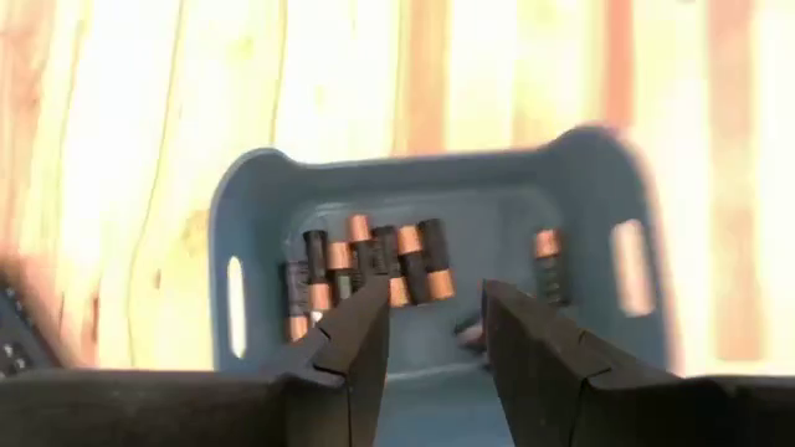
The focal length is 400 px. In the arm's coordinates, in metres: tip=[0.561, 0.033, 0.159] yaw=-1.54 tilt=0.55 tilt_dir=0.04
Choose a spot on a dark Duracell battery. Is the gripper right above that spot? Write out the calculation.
Dark Duracell battery: at (431, 230)
Where the gripper would land: (420, 305)
Offset right in the picture ≈ 0.007 m
Offset up in the picture ≈ 0.044 m
Picture right, in the arm's axes = (cos(yaw), sin(yaw)) = (cos(-1.54), sin(-1.54)) = (0.031, -1.000)
Picture up, in the arm's axes = (-sin(yaw), cos(yaw)) = (1.000, 0.031)
Move = offset right * picture right + offset up * picture up = 0.007 * (0.031, -1.000) + 0.044 * (1.000, 0.031) = (0.044, -0.006) m
Goal = tip + move = (0.561, 0.033) + (0.044, -0.006) = (0.605, 0.027) m
Distance to move = sqrt(0.044^2 + (-0.006)^2) = 0.044 m
Lined up (within 0.02 m)? 0.044 >= 0.02, so no
